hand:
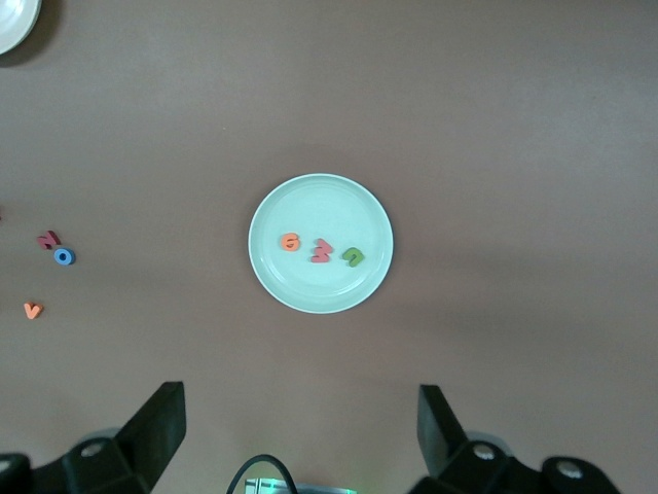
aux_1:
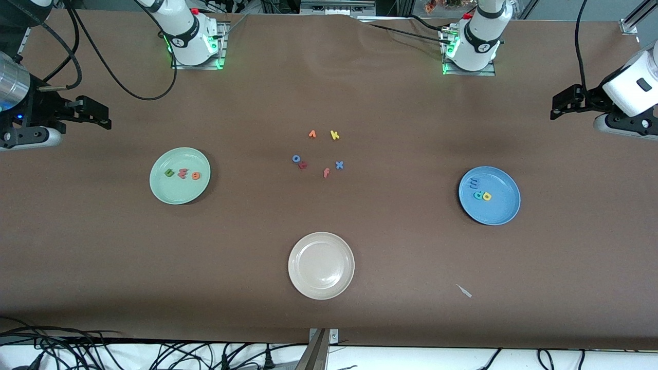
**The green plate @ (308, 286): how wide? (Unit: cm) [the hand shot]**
The true width of the green plate @ (308, 286) is 19.9 centimetres.

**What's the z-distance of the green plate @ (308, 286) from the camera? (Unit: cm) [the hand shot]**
Along the camera's viewing axis, the green plate @ (308, 286) is 58.5 centimetres out.

